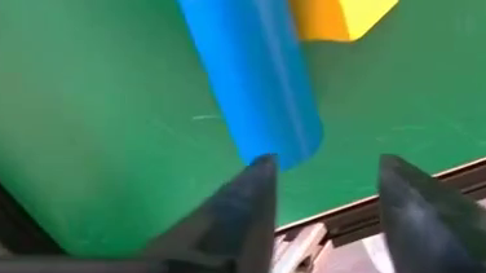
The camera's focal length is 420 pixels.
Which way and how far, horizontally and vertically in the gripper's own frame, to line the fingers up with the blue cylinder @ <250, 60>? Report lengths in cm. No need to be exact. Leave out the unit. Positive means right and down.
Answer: [-2, -3]
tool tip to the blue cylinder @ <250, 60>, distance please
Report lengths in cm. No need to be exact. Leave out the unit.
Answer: 4
